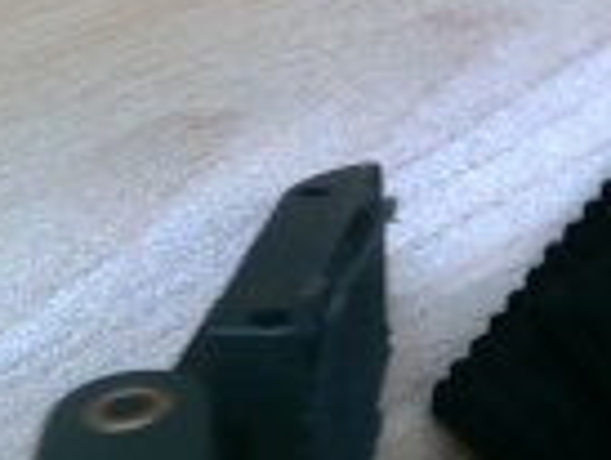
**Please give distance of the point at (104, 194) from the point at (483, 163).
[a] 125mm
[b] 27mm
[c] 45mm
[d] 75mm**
[c]

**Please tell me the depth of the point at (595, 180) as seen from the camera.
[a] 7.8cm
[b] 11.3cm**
[b]

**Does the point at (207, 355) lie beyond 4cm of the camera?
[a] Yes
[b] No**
[a]

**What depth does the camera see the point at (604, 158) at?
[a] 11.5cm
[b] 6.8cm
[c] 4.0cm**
[a]

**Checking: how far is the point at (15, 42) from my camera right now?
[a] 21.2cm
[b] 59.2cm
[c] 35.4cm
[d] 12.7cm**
[d]

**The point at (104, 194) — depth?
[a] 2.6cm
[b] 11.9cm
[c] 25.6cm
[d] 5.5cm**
[b]

